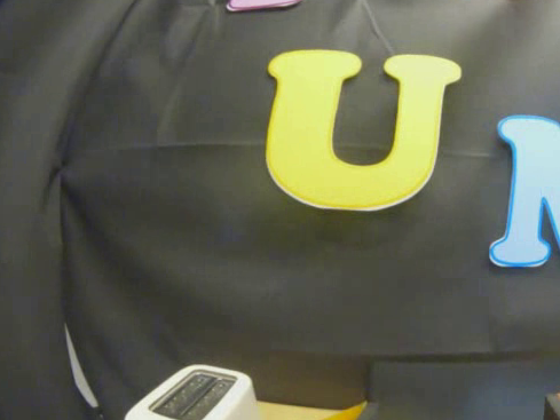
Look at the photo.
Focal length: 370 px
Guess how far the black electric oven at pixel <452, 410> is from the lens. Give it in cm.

34.1 cm

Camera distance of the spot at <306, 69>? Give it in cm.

64.7 cm

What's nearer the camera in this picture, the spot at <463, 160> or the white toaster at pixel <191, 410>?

the white toaster at pixel <191, 410>

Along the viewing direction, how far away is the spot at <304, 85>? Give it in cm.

64.6 cm

